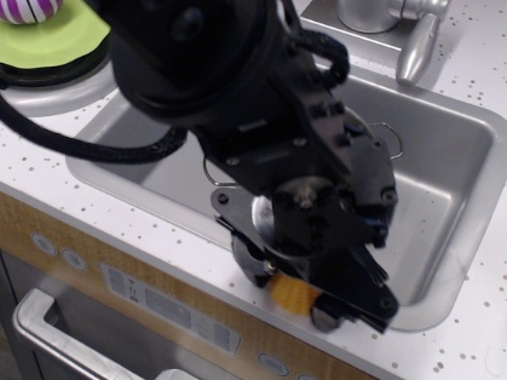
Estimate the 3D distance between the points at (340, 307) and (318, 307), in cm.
1.1
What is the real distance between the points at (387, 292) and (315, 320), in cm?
5.6
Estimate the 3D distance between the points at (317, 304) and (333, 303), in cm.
0.8
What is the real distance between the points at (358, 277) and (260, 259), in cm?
6.1
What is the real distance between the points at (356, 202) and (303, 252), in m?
0.04
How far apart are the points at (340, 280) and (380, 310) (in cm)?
2.2
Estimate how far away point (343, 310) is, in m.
0.35
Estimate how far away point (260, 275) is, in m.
0.41
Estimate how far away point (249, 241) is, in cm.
36.9
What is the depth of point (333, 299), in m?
0.35
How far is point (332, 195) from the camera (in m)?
0.24
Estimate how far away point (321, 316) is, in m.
0.36
